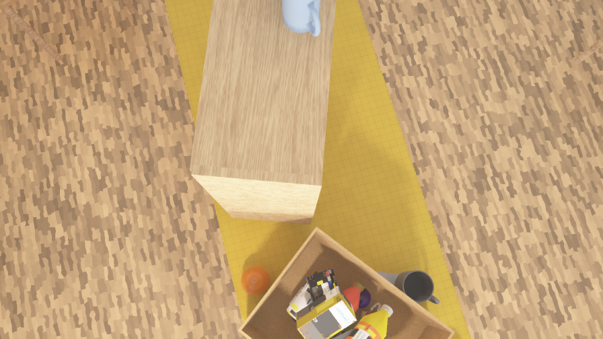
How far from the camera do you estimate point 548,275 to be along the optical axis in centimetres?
200.2

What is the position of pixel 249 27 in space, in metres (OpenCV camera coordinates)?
(-0.095, -0.260, 0.917)

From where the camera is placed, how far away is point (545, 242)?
2.03 metres

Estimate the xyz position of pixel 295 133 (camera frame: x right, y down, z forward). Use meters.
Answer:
(-0.011, -0.063, 0.873)

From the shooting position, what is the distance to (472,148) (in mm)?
2113

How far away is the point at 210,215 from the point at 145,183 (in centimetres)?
30.0

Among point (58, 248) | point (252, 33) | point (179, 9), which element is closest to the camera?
point (252, 33)

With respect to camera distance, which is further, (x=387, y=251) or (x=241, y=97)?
(x=387, y=251)

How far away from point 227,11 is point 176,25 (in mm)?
698

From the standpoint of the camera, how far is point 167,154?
6.857ft

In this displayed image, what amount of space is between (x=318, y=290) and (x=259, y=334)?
197mm

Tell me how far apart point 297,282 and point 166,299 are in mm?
797

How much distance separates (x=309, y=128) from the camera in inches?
34.47

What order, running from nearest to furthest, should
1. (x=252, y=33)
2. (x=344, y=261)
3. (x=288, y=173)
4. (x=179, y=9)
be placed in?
(x=288, y=173) < (x=252, y=33) < (x=344, y=261) < (x=179, y=9)

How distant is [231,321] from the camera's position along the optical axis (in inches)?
76.66

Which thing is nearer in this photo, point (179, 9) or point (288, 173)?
point (288, 173)

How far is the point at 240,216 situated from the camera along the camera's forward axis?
139.1 cm

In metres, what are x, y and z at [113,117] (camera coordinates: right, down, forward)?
(-0.796, -0.221, 2.122)

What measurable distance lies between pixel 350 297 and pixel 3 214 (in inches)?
60.62

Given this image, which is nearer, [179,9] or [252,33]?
[252,33]

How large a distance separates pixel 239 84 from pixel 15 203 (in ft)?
5.19

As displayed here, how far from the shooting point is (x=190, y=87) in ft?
4.96

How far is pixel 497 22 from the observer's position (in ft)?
7.36
